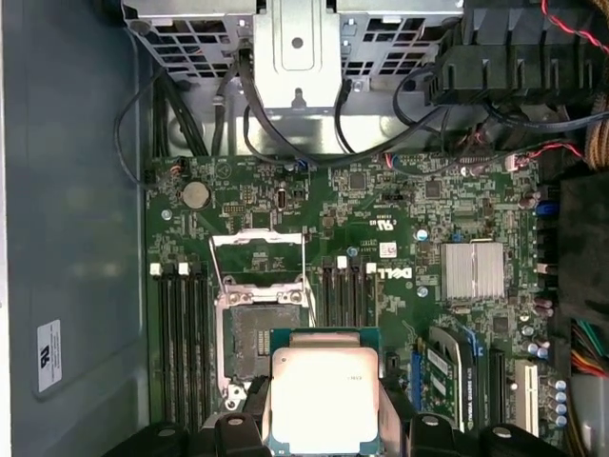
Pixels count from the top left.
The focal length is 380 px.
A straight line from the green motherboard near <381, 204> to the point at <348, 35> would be 12.0 cm long.
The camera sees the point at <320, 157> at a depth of 29.2 cm.
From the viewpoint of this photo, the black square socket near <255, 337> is 28.8 cm away.
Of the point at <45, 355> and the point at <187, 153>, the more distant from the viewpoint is the point at <187, 153>.
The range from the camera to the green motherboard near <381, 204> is 29.1 cm.
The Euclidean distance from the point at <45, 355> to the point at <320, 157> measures 21.2 cm.
